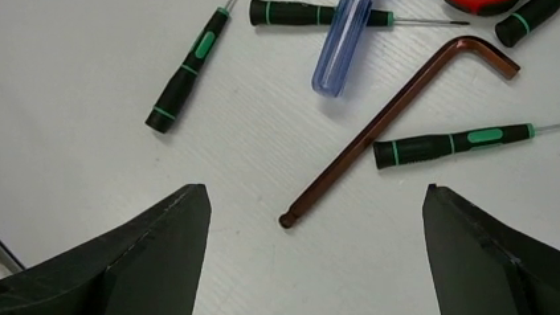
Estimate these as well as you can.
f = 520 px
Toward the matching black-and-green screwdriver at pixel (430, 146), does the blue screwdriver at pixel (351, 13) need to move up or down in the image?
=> Down
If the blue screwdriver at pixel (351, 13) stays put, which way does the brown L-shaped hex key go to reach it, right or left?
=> Left
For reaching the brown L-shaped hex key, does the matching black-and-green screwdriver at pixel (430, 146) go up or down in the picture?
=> Up
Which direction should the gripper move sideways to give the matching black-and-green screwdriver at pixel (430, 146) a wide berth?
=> Left
